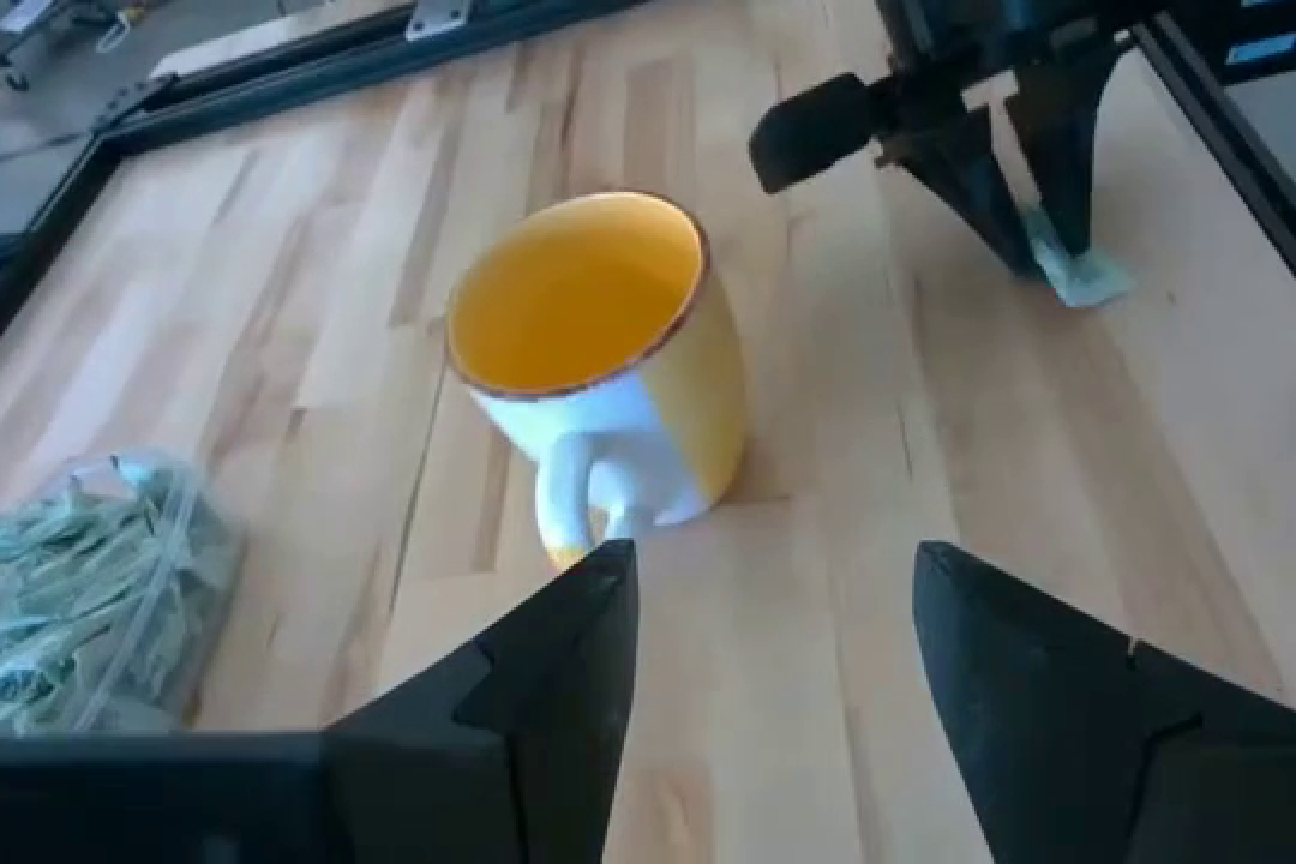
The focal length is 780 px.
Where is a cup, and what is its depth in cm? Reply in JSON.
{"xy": [622, 435], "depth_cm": 22.7}
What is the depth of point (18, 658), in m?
0.277
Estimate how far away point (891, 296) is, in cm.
33.5
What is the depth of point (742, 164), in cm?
41.4
